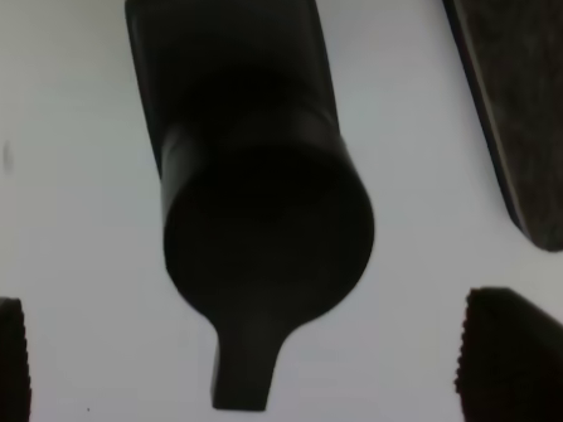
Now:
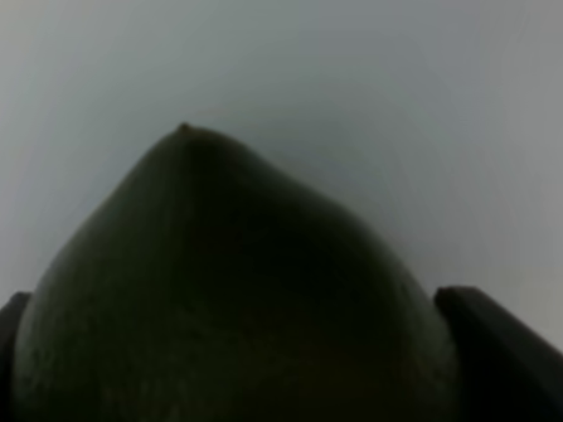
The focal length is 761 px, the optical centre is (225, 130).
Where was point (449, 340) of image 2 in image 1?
on the gripper
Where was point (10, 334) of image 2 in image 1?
on the gripper
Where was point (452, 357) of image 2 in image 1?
on the gripper
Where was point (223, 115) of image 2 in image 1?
out of view
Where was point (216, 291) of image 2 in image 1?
out of view
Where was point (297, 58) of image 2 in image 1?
out of view
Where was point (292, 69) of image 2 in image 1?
out of view
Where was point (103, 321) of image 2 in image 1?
on the gripper
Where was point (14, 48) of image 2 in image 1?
out of view
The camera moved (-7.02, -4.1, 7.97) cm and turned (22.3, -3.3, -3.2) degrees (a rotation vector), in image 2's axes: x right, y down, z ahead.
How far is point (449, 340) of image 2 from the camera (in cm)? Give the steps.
Same point in image 1: it moves with the camera, so can't triangulate
Depth by eye ≈ 9.9 cm
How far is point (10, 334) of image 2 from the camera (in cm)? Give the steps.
Same point in image 1: it moves with the camera, so can't triangulate
Depth by eye ≈ 9.3 cm
